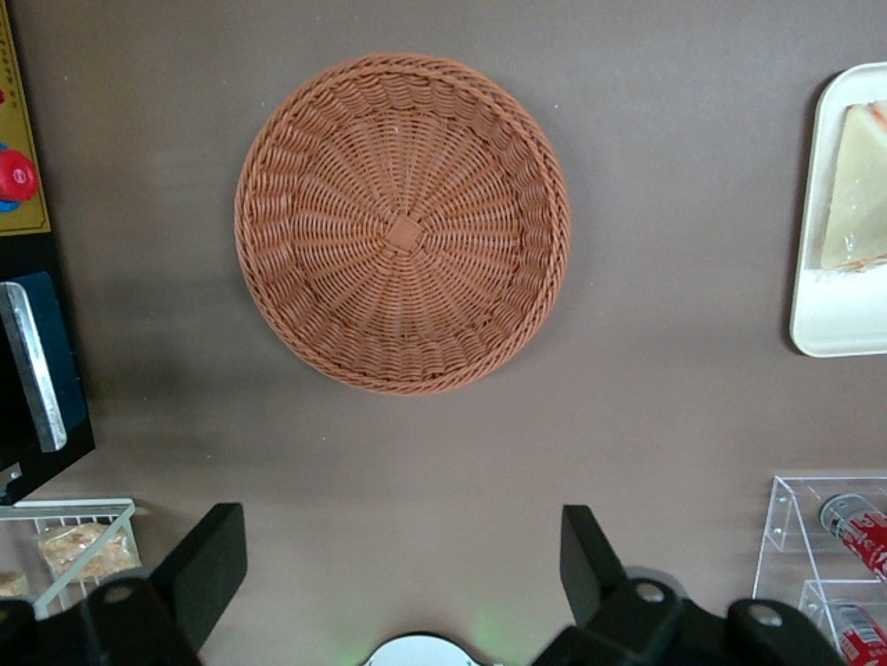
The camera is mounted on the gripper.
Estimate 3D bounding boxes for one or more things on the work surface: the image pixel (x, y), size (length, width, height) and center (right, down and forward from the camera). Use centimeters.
round wicker basket: [402, 222]; [28.3, 28.0, 5.7]; [-3.5, -8.9, 49.2] cm

